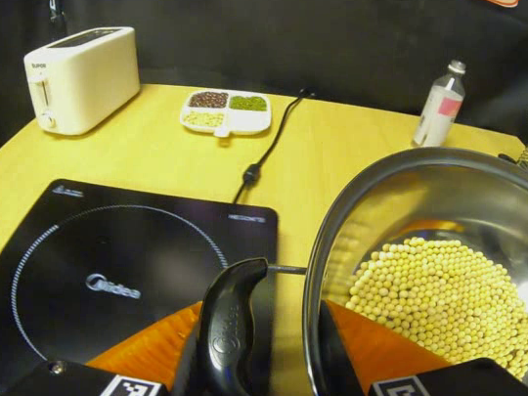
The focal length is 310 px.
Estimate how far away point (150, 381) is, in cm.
6.2
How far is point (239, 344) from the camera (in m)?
0.094
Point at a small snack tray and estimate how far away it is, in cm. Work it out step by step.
Position in the image: (217, 110)
Edge pixels: (180, 113), (271, 113)
Span in the image = 271 - 180 = 91 px
True span: about 14.8 cm
Distance = focal length * true span / span in the image = 310 * 14.8 / 91 = 50.4 cm
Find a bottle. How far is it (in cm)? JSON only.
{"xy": [444, 103], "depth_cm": 43.1}
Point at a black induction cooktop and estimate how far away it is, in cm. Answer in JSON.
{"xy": [113, 256], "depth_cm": 23.1}
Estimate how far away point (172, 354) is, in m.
0.085
